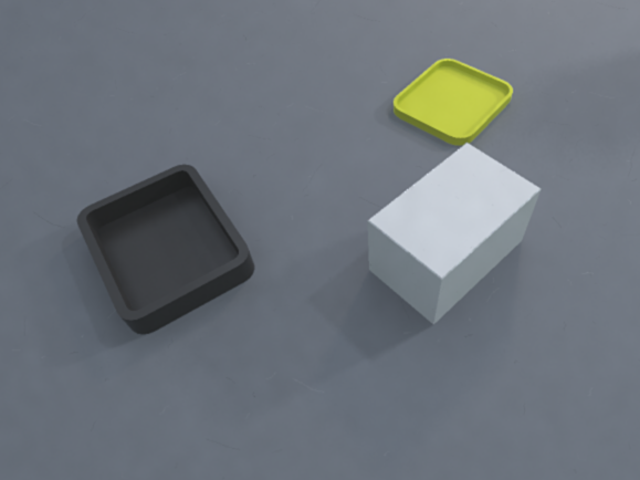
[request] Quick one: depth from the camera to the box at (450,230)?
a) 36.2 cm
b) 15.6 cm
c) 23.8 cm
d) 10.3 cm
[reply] a
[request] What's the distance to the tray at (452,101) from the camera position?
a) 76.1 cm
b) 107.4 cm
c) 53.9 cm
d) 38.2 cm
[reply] c
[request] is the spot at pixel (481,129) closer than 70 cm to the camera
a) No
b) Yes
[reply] b
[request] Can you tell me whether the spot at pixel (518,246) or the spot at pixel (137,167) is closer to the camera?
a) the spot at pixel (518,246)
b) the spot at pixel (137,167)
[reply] a
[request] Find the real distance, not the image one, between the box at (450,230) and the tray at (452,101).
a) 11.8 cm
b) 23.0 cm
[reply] b
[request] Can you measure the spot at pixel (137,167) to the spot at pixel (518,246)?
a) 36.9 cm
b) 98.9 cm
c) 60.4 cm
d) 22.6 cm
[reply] a
